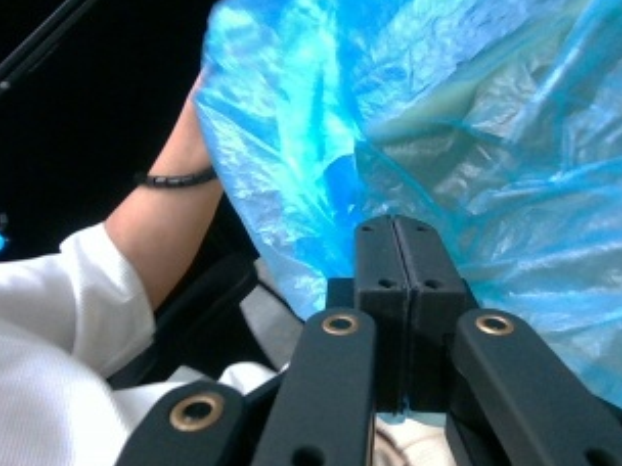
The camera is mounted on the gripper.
distance camera to the point at (483, 348) ... 6.6 cm
depth at the point at (109, 27) ... 104.4 cm
farthest of the point at (66, 72) and the point at (559, 375) ... the point at (66, 72)
line length the point at (483, 348) to the point at (187, 191) ... 42.1 cm
the point at (559, 375) ↔ the point at (66, 72) distance ... 123.1 cm
